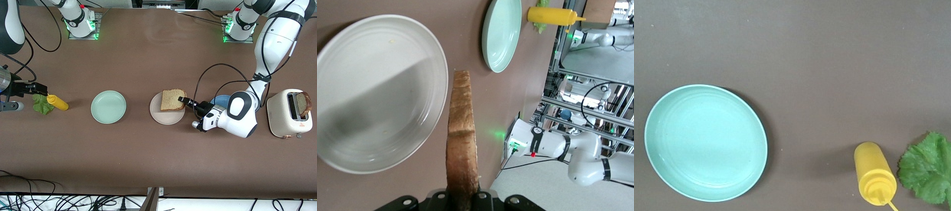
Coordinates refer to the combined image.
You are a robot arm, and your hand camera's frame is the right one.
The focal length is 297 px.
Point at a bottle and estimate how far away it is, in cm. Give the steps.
Location: (875, 173)
Endpoints: (863, 198), (897, 182)
Span in the image = √((897 − 863)² + (198 − 182)²) = 38 px
Real span ≈ 4.7 cm
Distance = focal length × real span ÷ span in the image = 297 × 4.7 ÷ 38 = 36.7 cm
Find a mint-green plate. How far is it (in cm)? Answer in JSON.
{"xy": [706, 142], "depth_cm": 49.3}
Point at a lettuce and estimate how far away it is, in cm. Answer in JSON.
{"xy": [939, 173], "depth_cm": 50.2}
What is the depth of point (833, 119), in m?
0.488
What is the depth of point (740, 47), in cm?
46.0
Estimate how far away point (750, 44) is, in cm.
45.8
